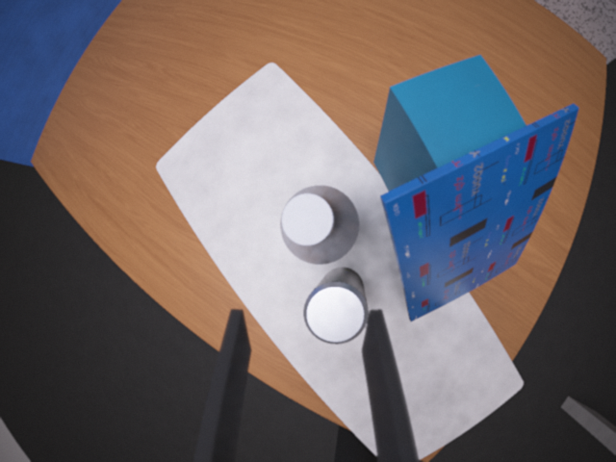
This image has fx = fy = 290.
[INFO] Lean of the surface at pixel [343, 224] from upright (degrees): 26
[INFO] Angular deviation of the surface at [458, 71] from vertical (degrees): 90
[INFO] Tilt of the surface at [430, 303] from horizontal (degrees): 57
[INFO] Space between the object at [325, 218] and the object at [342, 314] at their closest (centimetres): 1.5
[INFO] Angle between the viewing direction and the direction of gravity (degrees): 9
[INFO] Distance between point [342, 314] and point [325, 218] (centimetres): 9.2
